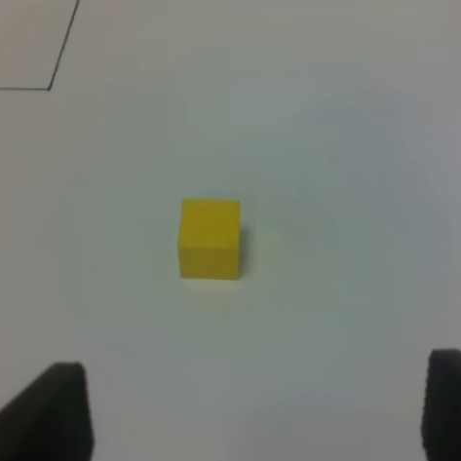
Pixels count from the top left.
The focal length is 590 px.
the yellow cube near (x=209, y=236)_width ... 3.9 cm.
